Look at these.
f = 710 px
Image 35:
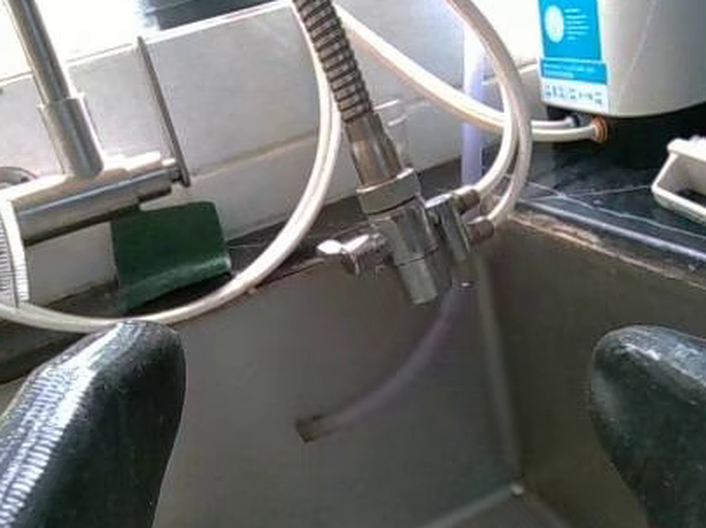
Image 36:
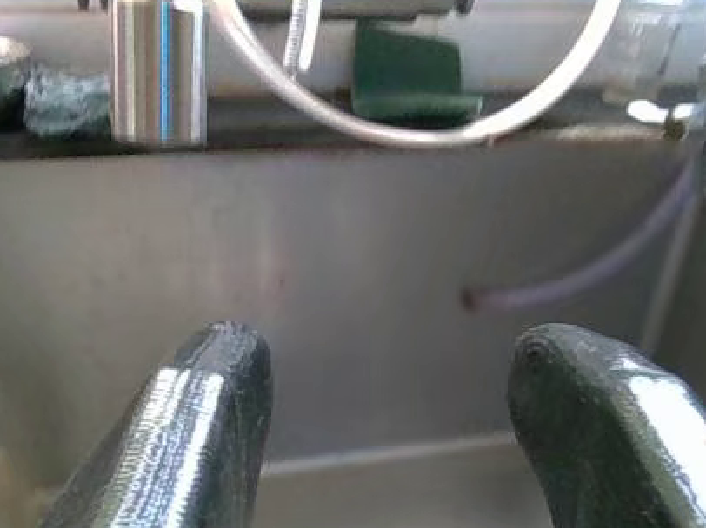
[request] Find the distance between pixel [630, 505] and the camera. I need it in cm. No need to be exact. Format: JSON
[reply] {"answer_cm": 7}
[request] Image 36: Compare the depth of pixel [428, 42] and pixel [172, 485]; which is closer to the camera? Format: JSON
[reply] {"answer": "pixel [172, 485]"}
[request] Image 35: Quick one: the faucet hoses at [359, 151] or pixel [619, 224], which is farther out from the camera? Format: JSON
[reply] {"answer": "pixel [619, 224]"}
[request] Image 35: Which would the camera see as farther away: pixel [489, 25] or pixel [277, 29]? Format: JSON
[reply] {"answer": "pixel [277, 29]"}
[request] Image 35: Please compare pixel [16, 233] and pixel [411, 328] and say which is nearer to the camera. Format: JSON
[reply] {"answer": "pixel [16, 233]"}
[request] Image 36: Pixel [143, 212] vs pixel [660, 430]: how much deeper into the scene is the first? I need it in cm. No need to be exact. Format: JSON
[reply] {"answer_cm": 28}
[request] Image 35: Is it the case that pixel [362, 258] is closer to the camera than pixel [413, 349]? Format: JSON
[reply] {"answer": true}
